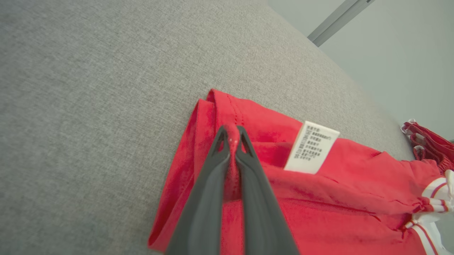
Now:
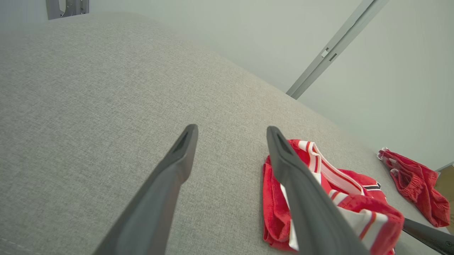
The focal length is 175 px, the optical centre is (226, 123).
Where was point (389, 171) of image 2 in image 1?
[412, 147]
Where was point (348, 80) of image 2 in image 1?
[382, 31]
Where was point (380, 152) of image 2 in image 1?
[405, 124]
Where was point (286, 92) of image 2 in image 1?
[303, 39]
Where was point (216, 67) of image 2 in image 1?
out of view
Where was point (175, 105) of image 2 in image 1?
[143, 37]
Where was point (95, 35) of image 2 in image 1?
out of view
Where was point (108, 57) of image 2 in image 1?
out of view
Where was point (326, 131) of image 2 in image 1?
[356, 96]
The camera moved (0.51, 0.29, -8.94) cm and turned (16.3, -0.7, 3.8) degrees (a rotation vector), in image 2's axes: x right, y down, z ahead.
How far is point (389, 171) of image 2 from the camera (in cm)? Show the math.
In image 1: (412, 147)
Lens distortion: too large to triangulate
Depth by eye ≈ 41.1 cm
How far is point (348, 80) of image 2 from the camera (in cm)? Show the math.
In image 1: (382, 31)
Lens distortion: too large to triangulate
Depth by eye ≈ 67.5 cm
